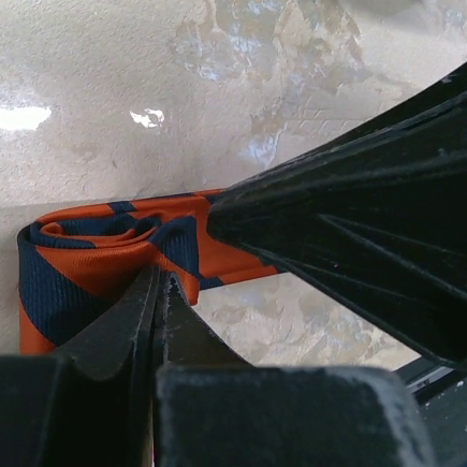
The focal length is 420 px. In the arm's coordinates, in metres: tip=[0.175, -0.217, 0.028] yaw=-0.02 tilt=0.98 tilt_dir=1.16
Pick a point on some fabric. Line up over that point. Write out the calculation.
Fabric: at (82, 254)
Where the gripper would land: (135, 275)
Gap right in the picture ≈ -0.032 m
Gap up in the picture ≈ 0.010 m
Picture right, in the arm's axes = (cos(yaw), sin(yaw)) = (cos(-0.02), sin(-0.02)) = (1.000, -0.020)
Picture up, in the arm's axes = (-sin(yaw), cos(yaw)) = (0.020, 1.000)
Move = gap right · picture right + gap up · picture up = -0.032 · (1.000, -0.020) + 0.010 · (0.020, 1.000) = (-0.032, 0.011) m
New position = tip + move = (0.175, -0.217) + (-0.032, 0.011) = (0.143, -0.206) m
Length of the move = √((-0.032)² + 0.011²) = 0.034 m
Already lined up (within 0.02 m)? 0.034 ≥ 0.02, so no
